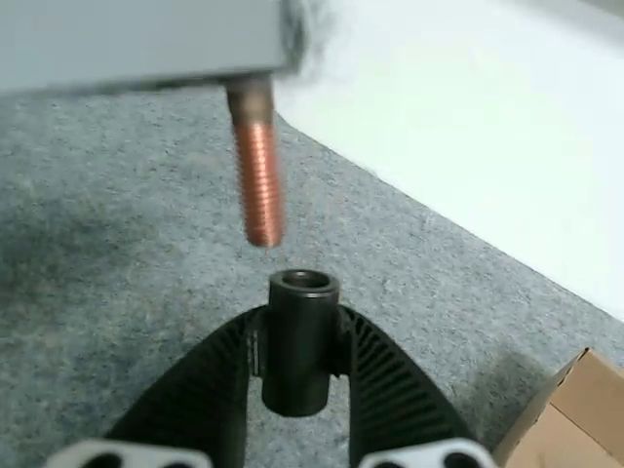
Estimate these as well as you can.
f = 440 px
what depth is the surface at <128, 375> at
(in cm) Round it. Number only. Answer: 21
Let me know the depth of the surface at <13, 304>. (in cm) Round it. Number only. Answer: 22
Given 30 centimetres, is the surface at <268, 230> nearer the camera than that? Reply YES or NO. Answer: YES
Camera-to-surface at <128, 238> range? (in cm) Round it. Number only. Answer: 28
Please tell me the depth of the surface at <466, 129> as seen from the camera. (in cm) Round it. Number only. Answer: 42
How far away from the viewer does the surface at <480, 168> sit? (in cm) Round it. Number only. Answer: 43
